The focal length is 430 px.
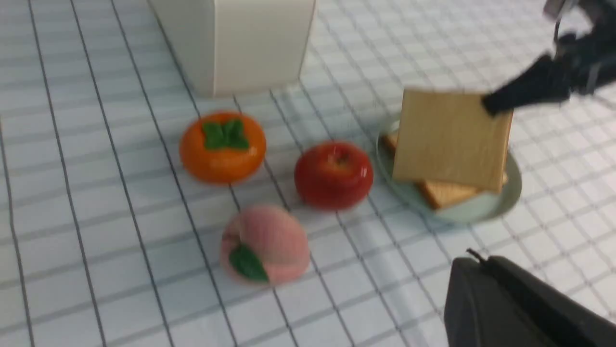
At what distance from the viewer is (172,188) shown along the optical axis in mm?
448

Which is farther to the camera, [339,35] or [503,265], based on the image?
[339,35]

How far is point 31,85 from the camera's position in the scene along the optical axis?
486mm

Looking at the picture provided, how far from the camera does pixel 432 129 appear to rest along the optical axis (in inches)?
19.40

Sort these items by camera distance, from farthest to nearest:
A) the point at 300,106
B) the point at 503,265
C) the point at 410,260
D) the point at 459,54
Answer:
the point at 459,54, the point at 300,106, the point at 410,260, the point at 503,265

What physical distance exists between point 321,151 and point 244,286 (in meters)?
0.149

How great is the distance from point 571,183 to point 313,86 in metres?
0.389

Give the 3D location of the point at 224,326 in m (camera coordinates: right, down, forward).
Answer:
(-0.076, 0.129, 0.382)

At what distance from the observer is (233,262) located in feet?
1.161

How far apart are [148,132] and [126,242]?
0.137 meters

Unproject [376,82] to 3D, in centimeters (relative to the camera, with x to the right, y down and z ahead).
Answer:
(9.7, -14.3, 64.8)

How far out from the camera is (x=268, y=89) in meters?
0.498

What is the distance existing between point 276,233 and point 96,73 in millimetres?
319

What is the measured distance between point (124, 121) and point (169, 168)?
8.2cm

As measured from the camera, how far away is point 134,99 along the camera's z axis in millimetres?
508

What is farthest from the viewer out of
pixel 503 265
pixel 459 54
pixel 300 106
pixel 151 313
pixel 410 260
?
pixel 459 54

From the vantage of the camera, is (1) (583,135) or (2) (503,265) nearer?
(2) (503,265)

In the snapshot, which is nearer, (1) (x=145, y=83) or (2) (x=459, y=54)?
(1) (x=145, y=83)

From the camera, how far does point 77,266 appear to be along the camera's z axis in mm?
381

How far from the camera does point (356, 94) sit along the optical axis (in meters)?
0.620

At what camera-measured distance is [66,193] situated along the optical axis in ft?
1.376

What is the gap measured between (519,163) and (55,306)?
0.578 m

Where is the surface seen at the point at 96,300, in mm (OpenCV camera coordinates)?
(-181, 103, 368)
